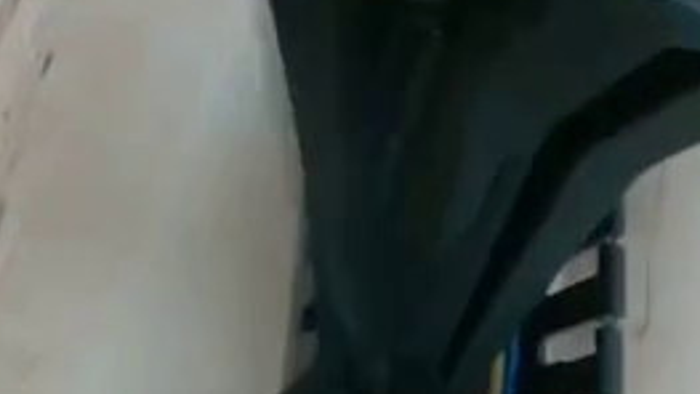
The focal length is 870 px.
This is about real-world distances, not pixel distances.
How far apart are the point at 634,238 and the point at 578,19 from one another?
0.092 m

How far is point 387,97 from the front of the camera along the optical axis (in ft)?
0.440

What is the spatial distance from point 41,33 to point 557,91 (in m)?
0.113

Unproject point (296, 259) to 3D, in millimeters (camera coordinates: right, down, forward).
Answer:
(-12, 13, 183)

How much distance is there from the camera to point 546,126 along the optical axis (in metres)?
0.139

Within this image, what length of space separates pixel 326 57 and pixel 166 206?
0.187 feet

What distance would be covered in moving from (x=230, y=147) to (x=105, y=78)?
0.031 metres

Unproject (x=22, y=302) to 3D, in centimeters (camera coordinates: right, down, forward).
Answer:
(-6.5, 2.1, 16.6)

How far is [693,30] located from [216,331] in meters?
0.102

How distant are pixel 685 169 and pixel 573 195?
0.081 meters

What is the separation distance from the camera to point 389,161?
13.4cm

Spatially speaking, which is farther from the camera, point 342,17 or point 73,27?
point 73,27

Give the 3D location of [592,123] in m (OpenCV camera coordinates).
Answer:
(0.039, -0.012, 0.143)

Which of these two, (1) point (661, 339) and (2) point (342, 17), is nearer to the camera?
(2) point (342, 17)

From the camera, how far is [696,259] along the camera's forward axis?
205 mm

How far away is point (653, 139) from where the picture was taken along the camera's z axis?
15.0cm

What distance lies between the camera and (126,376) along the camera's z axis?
16.7 centimetres

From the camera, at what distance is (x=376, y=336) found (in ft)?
0.426

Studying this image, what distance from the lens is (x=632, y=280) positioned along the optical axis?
0.653 ft

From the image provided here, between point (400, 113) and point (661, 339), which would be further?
point (661, 339)

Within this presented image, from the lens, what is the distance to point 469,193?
13.5 centimetres
